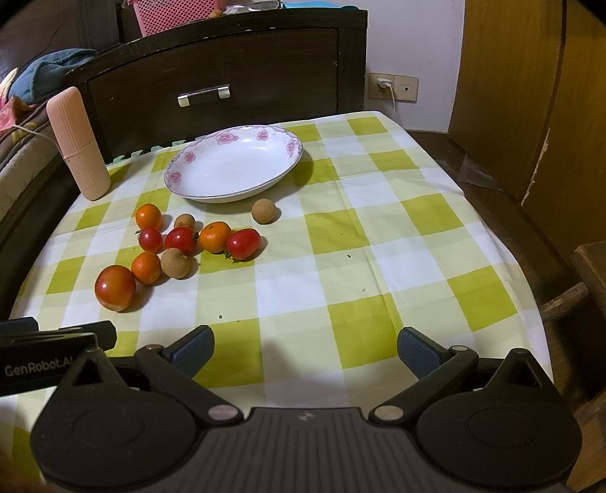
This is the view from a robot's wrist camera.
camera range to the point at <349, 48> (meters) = 0.356
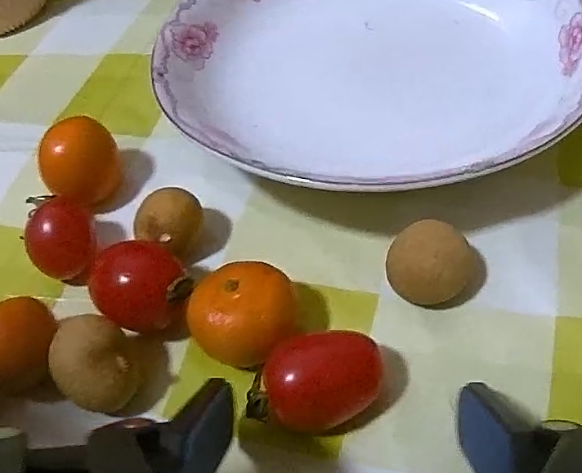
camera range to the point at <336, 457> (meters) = 0.160
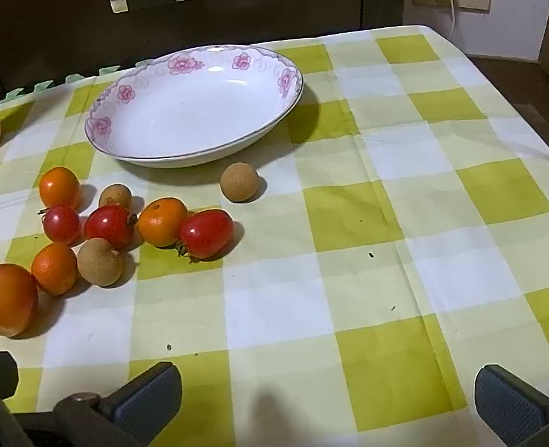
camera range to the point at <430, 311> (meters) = 0.228
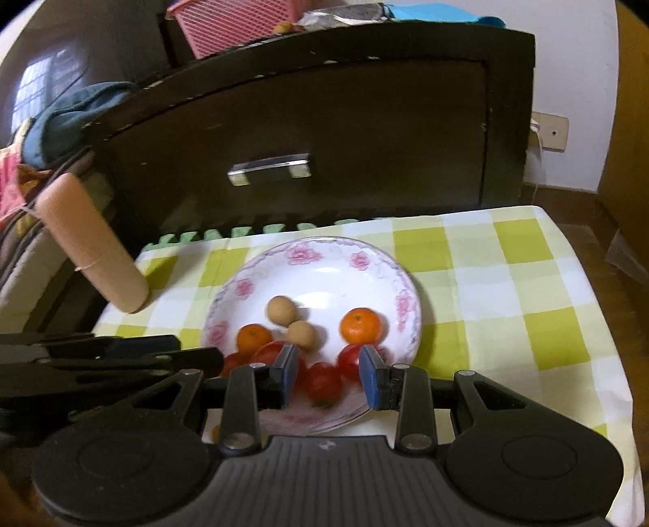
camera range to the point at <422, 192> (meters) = 0.301
